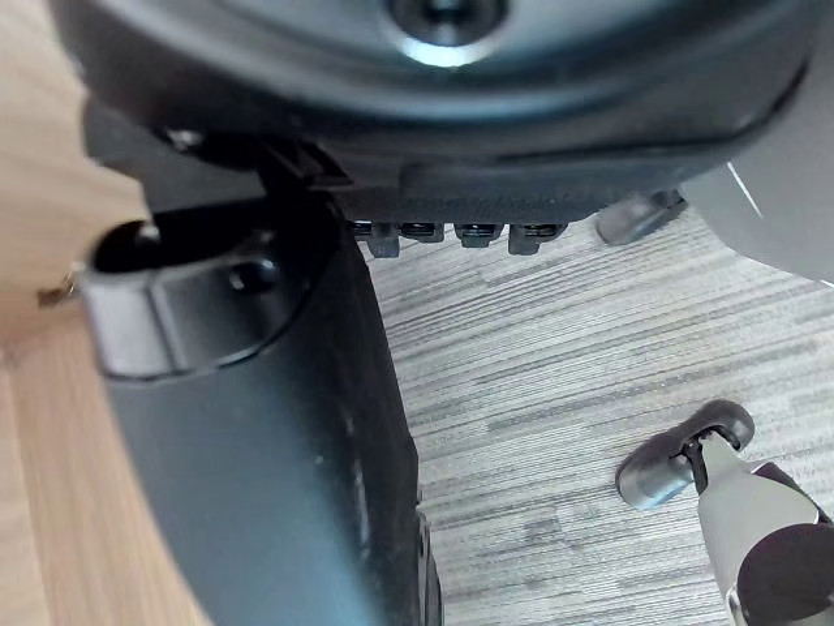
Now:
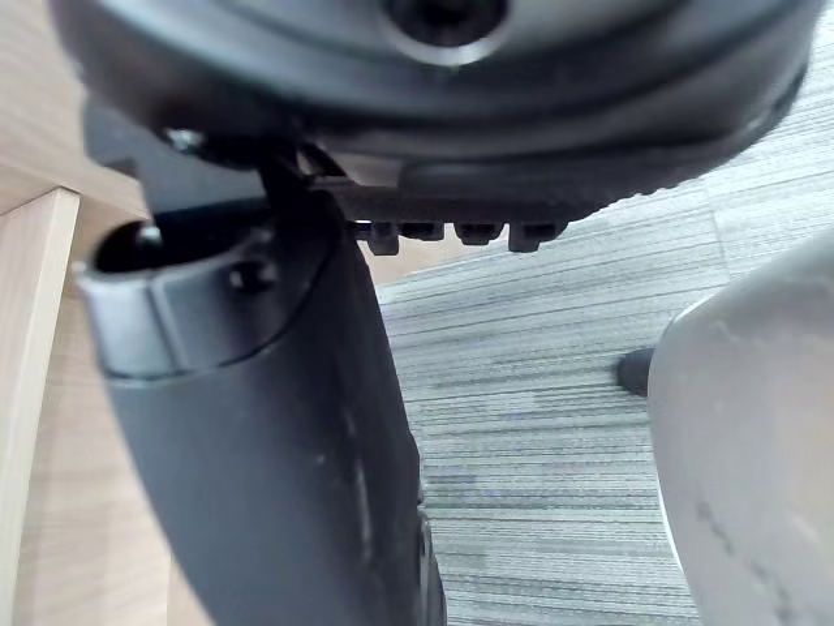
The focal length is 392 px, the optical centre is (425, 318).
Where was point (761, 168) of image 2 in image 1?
hidden
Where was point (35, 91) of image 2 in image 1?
out of view
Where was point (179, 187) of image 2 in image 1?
moved
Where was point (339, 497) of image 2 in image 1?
on the gripper
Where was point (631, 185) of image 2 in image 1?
on the gripper
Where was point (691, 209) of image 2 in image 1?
hidden
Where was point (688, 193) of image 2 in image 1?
hidden
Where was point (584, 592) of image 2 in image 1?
hidden
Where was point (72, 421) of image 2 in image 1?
out of view
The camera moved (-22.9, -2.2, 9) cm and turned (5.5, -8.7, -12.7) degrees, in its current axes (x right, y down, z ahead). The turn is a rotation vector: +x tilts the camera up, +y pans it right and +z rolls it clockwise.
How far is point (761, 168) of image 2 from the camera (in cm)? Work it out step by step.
In image 1: hidden, so can't triangulate
Estimated depth ≈ 50.7 cm
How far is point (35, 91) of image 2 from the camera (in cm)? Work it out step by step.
In image 1: out of view, so can't triangulate
Estimated depth ≈ 24.2 cm
